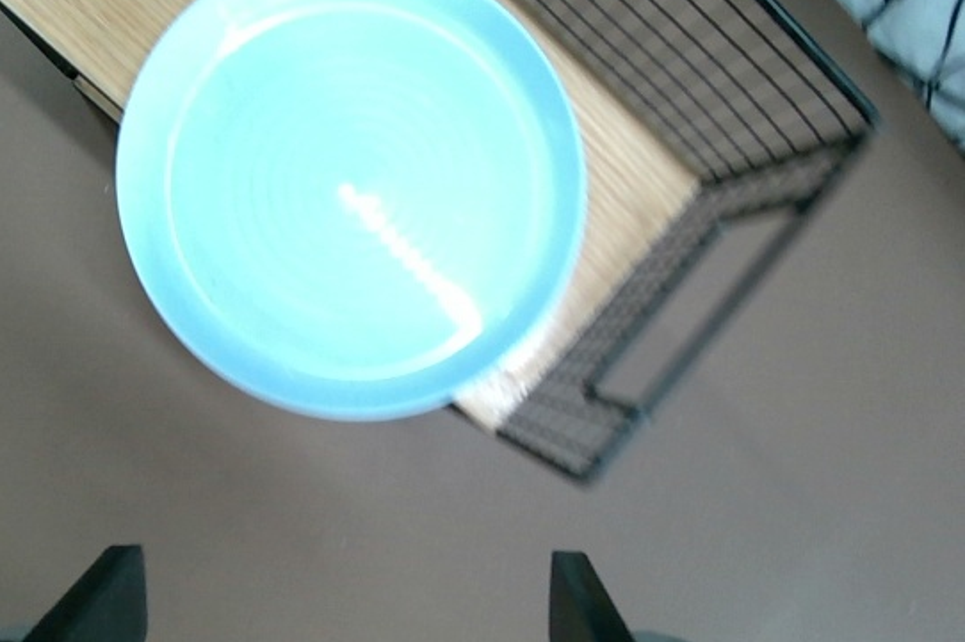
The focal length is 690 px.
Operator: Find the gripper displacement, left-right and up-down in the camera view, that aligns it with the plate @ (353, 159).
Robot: I'd say 0.7 centimetres left and 11.1 centimetres up.
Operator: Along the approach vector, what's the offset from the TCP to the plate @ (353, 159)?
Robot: The plate @ (353, 159): 13.6 centimetres.
